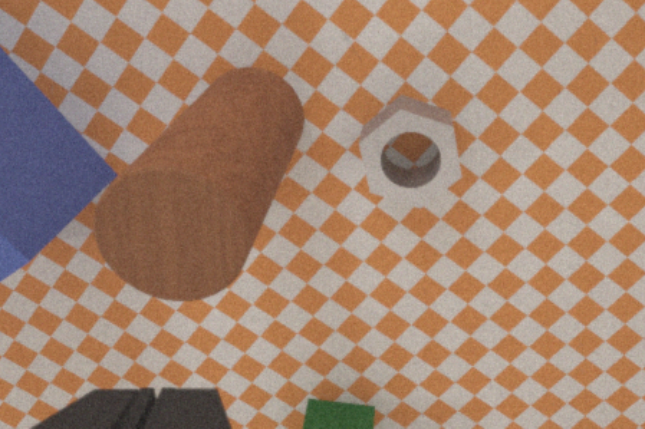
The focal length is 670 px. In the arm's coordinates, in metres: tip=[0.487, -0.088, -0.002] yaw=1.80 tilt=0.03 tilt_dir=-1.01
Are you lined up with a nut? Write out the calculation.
Nut: at (405, 178)
Spot straight below the gripper: (241, 261)
Offset right in the image ≈ 0.039 m
Offset up in the image ≈ -0.013 m (as if seen from straight overhead; perspective puts the point's pixel above the landing spot)
Image right, in the arm's axes = (cos(yaw), sin(yaw)) = (cos(1.80), sin(1.80)) = (-0.227, 0.974)
Image up, in the arm's axes = (-sin(yaw), cos(yaw)) = (-0.974, -0.227)
Move = offset right * image right + offset up * image up = 0.039 * (-0.227, 0.974) + (-0.013) * (-0.974, -0.227) = (0.004, 0.041) m
Target = tip + move = (0.487, -0.088) + (0.004, 0.041) = (0.491, -0.047) m
Distance to move = sqrt(0.004^2 + 0.041^2) = 0.041 m
Lined up (within 0.02 m)? 0.041 >= 0.02, so no
